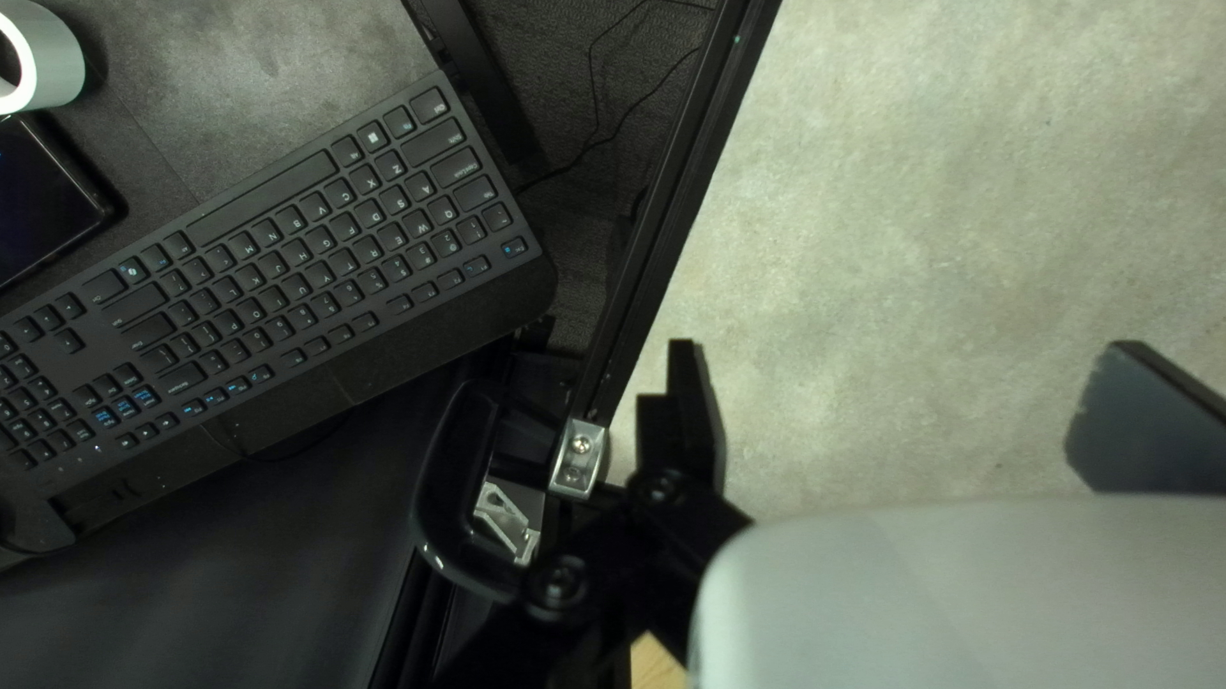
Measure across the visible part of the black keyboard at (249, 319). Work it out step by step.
True size ~ 12.5 cm
Edge pixels: (189, 213), (284, 381)
Size in pixels = sqrt((284 - 189)**2 + (381 - 213)**2) = 193 px
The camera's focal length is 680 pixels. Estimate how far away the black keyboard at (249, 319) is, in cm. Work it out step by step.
Depth = focal length * true size / size in pixels = 680 * 12.5 / 193 = 44.0 cm
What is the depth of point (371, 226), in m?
0.44
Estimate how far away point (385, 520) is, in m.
0.80
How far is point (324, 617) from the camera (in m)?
0.68
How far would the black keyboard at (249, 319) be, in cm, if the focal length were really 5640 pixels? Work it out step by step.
Depth = focal length * true size / size in pixels = 5640 * 12.5 / 193 = 365.3 cm
